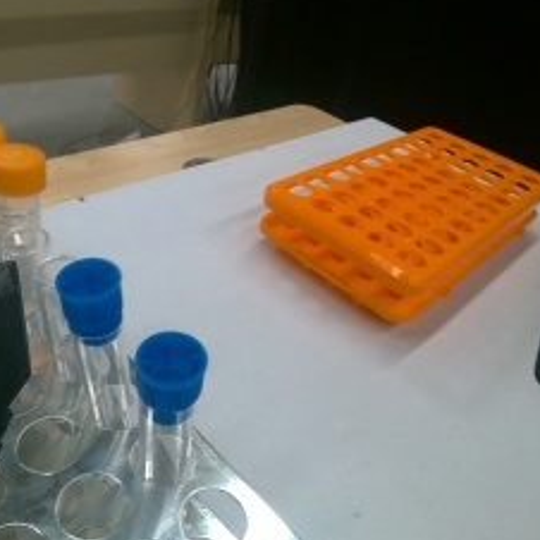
Q1. What would you say the width of the blue cap near column 87, row 280 is (inches)? Number only.
A1. 0.5

Q2. How long is the blue cap near column 87, row 280 from one end to the other (inches)? Number only.
A2. 0.8

